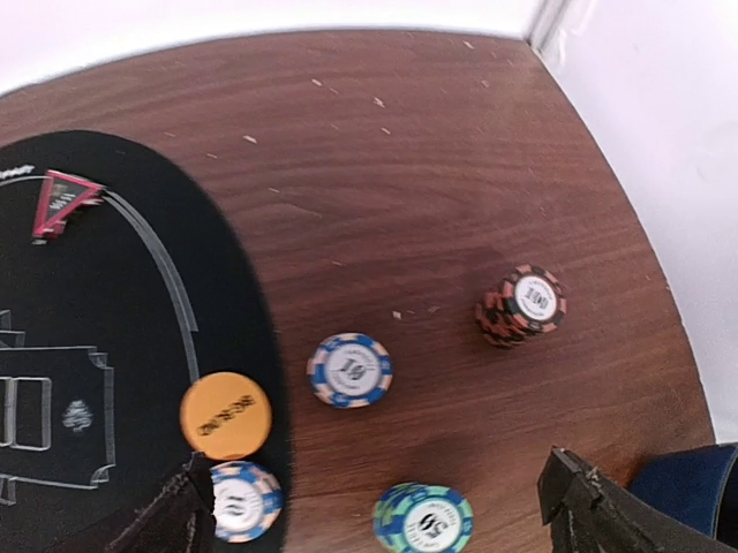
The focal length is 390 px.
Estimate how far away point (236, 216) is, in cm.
24.8
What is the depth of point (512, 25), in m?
0.411
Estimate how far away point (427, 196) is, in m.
0.275
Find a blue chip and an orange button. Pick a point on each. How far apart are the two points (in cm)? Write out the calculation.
Blue chip: pixel (348, 370), depth ≈ 20.0 cm
Orange button: pixel (225, 415), depth ≈ 19.0 cm
Offset in the image plane ≈ 7.1 cm
Depth offset = 20.0 - 19.0 = 1.0 cm
Distance = sqrt(offset in the image plane^2 + depth offset^2) = sqrt(7.1^2 + 1.0^2) = 7.2 cm
